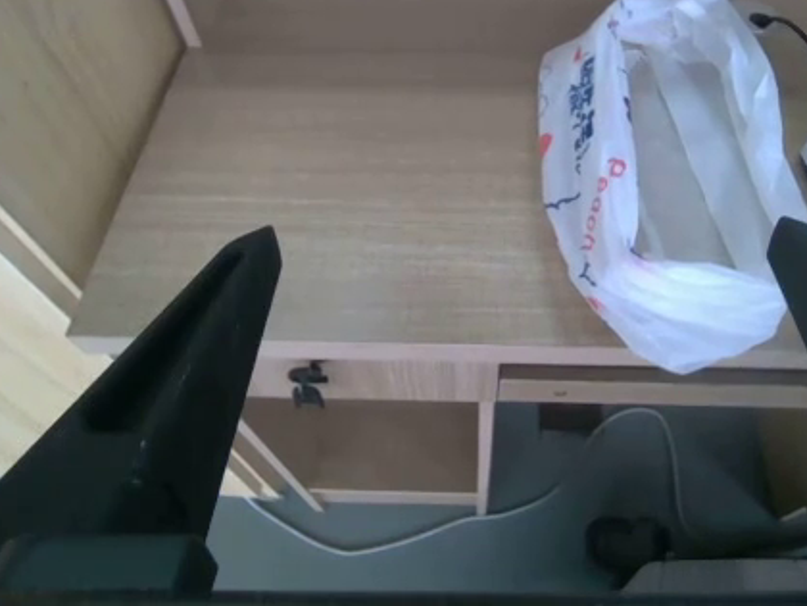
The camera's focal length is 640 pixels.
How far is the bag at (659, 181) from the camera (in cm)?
48.8
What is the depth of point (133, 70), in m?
0.555
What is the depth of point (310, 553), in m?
1.013
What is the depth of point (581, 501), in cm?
104.2
